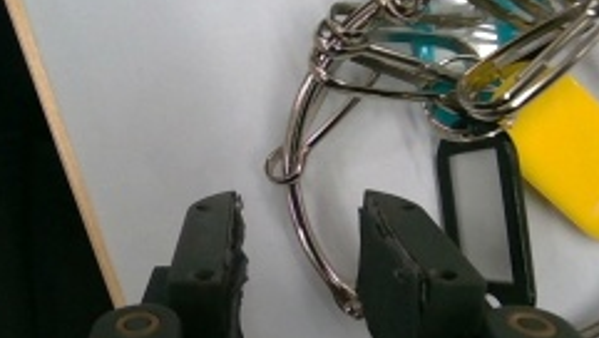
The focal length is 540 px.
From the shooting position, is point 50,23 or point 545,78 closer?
point 545,78

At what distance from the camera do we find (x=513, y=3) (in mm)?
115

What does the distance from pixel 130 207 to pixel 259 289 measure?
39 millimetres

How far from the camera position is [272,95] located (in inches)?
5.29

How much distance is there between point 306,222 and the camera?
0.422 feet

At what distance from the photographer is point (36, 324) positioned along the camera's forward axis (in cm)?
20.3

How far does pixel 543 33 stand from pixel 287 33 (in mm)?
56

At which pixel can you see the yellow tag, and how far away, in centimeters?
[587, 162], 12.1 centimeters

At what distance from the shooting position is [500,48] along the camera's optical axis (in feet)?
0.38

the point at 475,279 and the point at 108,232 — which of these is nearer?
the point at 475,279

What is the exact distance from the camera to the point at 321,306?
0.13 meters

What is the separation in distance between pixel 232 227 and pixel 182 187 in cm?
4.9

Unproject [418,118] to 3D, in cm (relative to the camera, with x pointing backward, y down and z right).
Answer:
(-13.3, -1.2, 2.8)

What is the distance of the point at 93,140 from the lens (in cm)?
13.7

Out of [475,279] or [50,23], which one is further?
[50,23]

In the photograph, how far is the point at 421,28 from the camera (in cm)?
11.7

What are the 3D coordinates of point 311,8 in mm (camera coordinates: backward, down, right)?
(-134, -39, 3)

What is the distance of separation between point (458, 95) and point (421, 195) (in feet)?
0.09
